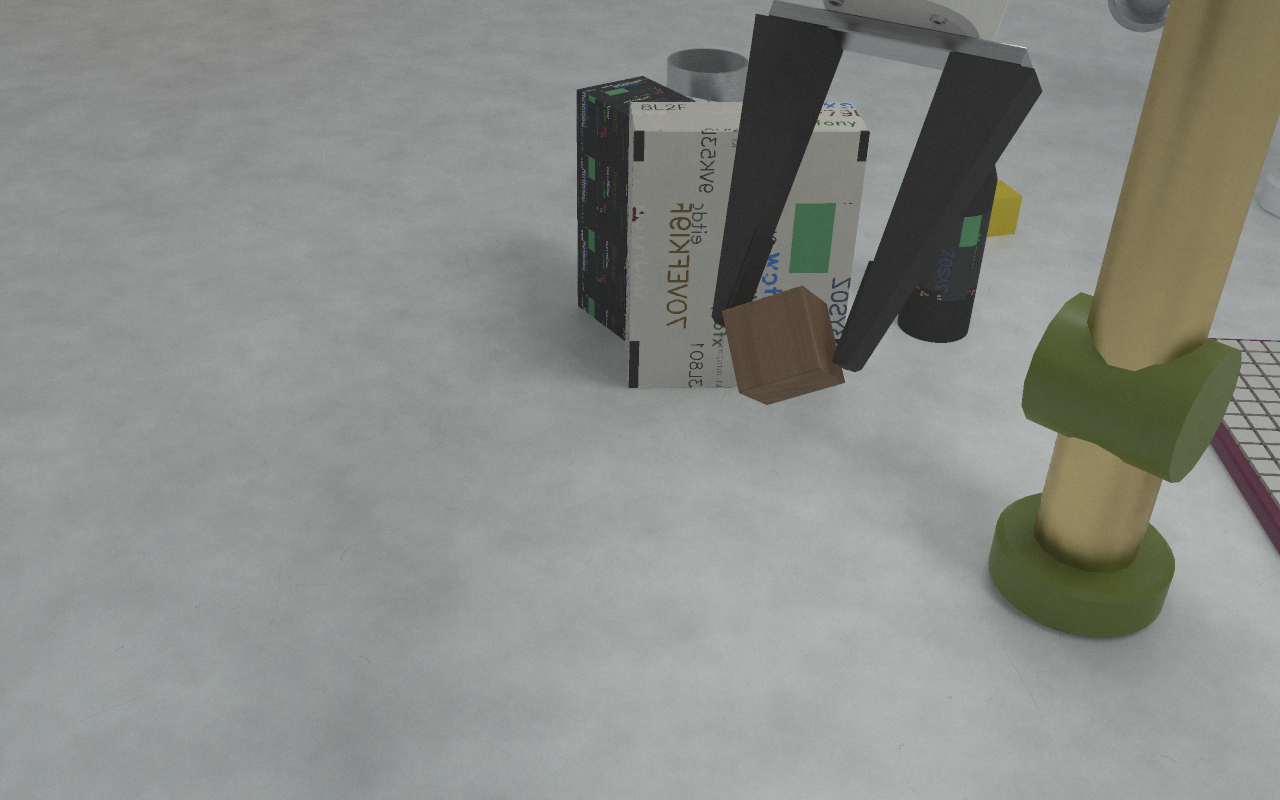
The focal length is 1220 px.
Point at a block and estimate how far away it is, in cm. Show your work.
Location: (782, 346)
Opposite edges: (732, 360), (832, 331)
Size in the image = sqrt((832 - 732)^2 + (360 - 331)^2) = 104 px
Real size ≈ 3.4 cm
Distance from the camera = focal length * real size / size in the image = 1220 * 3.4 / 104 = 39.9 cm
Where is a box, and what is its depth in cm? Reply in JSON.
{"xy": [691, 231], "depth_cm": 88.0}
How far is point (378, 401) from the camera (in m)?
0.93
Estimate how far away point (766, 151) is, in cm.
39.6
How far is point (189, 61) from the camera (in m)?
1.59
